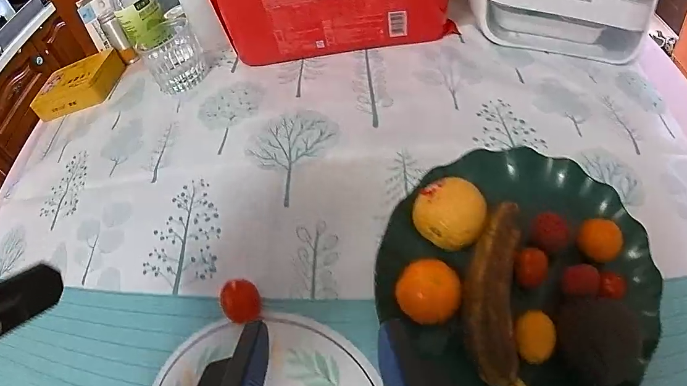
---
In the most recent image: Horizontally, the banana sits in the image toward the right.
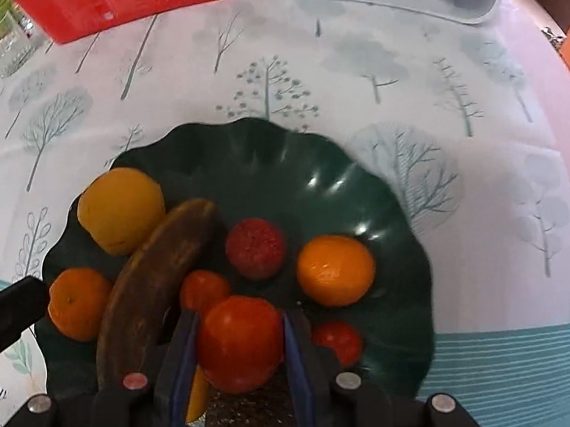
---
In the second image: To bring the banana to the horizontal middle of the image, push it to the right.
